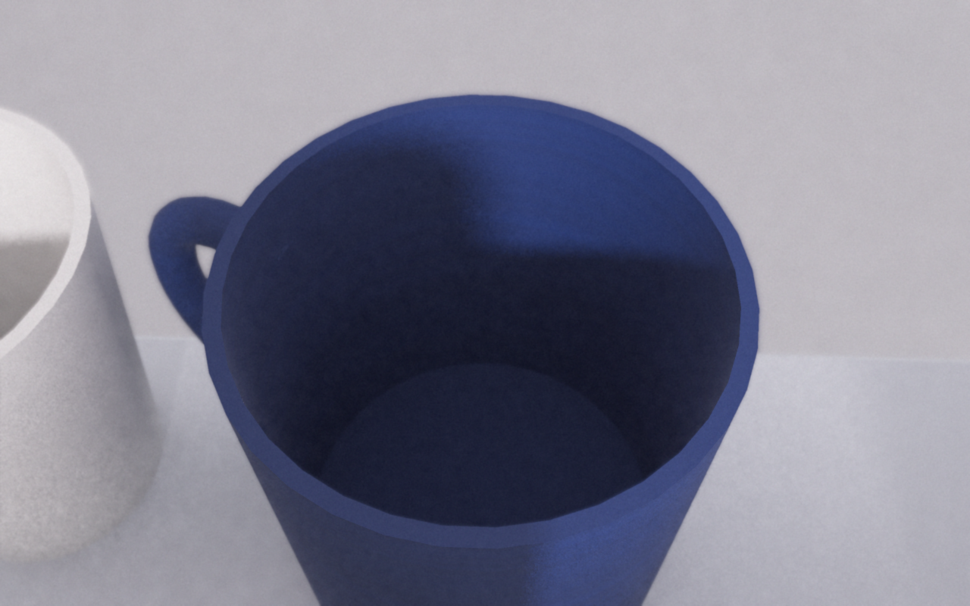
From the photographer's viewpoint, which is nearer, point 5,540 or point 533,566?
point 533,566

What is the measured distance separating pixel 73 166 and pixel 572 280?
0.11 metres

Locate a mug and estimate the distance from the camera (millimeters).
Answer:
[472,349], 241 millimeters

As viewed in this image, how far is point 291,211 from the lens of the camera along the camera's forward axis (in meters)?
0.17

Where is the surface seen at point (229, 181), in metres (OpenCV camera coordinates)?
(-0.350, -0.167, 1.221)

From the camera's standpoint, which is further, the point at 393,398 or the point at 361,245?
the point at 393,398

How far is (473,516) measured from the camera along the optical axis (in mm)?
222

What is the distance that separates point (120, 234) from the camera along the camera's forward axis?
1.17 metres

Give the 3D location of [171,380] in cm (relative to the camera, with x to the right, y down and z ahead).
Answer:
(-8.7, 2.2, 24.8)

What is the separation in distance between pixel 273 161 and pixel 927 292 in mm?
877

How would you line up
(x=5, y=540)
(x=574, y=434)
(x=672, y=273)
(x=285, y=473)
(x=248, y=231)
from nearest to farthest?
(x=285, y=473) → (x=248, y=231) → (x=672, y=273) → (x=5, y=540) → (x=574, y=434)

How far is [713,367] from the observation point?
0.526 feet

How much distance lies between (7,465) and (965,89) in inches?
57.45

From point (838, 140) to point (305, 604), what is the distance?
1.23 metres

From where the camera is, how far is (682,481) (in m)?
0.13

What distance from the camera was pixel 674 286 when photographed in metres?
0.18

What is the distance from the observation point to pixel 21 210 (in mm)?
202

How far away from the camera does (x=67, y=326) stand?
16.2 centimetres
